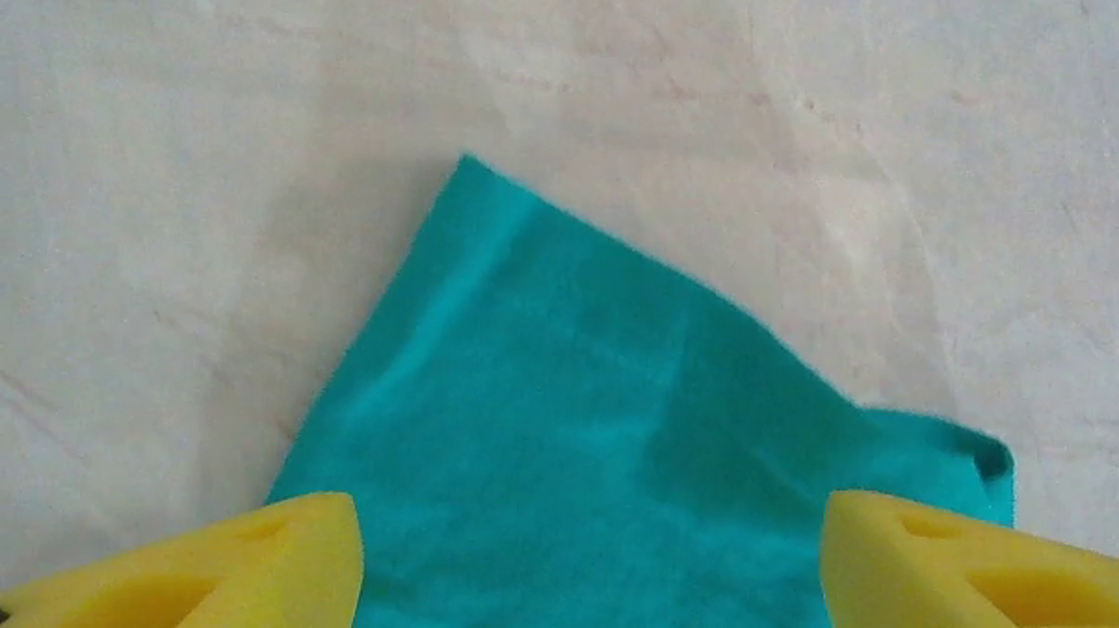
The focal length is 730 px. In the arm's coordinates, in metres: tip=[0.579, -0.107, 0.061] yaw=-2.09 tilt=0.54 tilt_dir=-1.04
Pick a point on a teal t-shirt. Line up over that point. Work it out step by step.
Teal t-shirt: pixel (588, 461)
Going straight down, the gripper lands at: (539, 470)
Gap right in the image ≈ 0.008 m
Gap up in the image ≈ 0.001 m
Image right, in the arm's axes = (cos(yaw), sin(yaw)) = (cos(-2.09), sin(-2.09)) = (-0.496, -0.868)
Image up, in the arm's axes = (-sin(yaw), cos(yaw)) = (0.868, -0.496)
Move = gap right × image right + gap up × image up = 0.008 × (-0.496, -0.868) + 0.001 × (0.868, -0.496) = (-0.003, -0.007) m
Goal = tip + move = (0.579, -0.107) + (-0.003, -0.007) = (0.576, -0.114) m
Length of the move = √((-0.003)² + (-0.007)²) = 0.008 m
Lined up before the move (within 0.02 m)? 0.008 < 0.02, so yes
